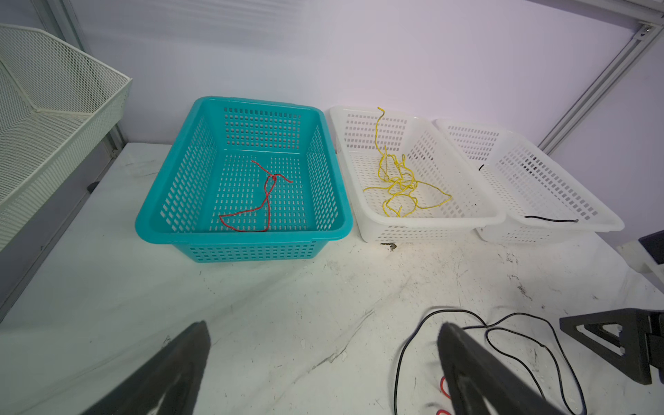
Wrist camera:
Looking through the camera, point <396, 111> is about 60.0 centimetres away.
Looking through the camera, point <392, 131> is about 61.3 centimetres away.
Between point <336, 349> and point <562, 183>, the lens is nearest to point <336, 349>.
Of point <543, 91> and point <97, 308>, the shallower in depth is point <97, 308>.
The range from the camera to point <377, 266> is 40.6 centimetres.
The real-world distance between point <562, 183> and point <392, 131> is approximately 40.0 centimetres.
